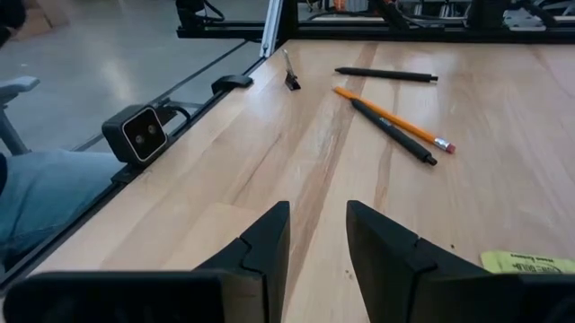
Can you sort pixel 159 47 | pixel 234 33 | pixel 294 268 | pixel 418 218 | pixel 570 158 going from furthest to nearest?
pixel 159 47 → pixel 234 33 → pixel 570 158 → pixel 418 218 → pixel 294 268

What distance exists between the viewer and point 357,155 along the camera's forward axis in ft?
0.917

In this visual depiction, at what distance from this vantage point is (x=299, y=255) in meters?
0.200

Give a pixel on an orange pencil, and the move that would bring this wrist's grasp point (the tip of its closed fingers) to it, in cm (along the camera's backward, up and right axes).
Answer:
(393, 118), offset (-21.0, 6.7, 10.5)

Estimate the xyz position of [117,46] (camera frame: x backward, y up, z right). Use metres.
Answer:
(-3.555, 1.448, -2.126)

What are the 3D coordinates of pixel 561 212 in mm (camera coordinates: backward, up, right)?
(-208, -36, 198)

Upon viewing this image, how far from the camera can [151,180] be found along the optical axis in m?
0.277

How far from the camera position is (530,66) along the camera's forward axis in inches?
15.88

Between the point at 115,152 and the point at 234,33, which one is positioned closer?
the point at 115,152

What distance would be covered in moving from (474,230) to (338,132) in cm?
15.8

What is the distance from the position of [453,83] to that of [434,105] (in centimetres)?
7.1

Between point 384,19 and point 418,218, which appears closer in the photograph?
point 418,218

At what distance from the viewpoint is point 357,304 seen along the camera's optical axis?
0.170m

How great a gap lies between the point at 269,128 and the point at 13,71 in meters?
4.126

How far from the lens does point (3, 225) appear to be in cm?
43.1

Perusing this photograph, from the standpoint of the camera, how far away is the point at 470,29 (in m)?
0.498

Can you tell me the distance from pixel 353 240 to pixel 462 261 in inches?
1.45

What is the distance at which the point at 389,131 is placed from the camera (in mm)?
300
